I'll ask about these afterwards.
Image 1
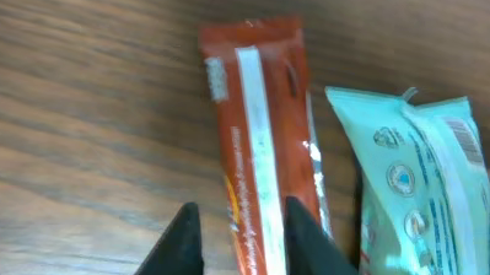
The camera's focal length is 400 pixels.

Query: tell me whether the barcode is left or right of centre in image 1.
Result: right
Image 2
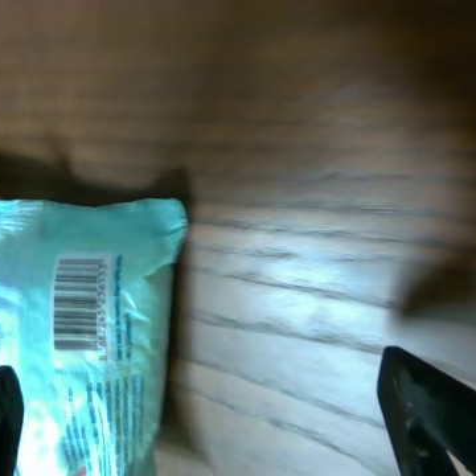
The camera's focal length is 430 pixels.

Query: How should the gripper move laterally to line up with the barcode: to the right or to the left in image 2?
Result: left
